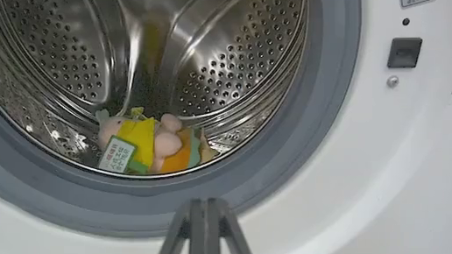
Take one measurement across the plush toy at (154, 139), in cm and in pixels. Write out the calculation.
True size ≈ 13.8 cm
Edge pixels: (99, 143), (204, 137)
Size in the image = √((204 − 99)² + (143 − 137)²) = 105 px
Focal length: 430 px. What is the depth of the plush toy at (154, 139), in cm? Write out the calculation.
Depth = focal length × true size / size in the image = 430 × 13.8 / 105 = 56.5 cm
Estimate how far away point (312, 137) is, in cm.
35.3
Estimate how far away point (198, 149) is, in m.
0.56
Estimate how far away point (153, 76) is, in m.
0.59
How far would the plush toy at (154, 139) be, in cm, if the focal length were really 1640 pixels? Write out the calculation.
Depth = focal length × true size / size in the image = 1640 × 13.8 / 105 = 215.5 cm
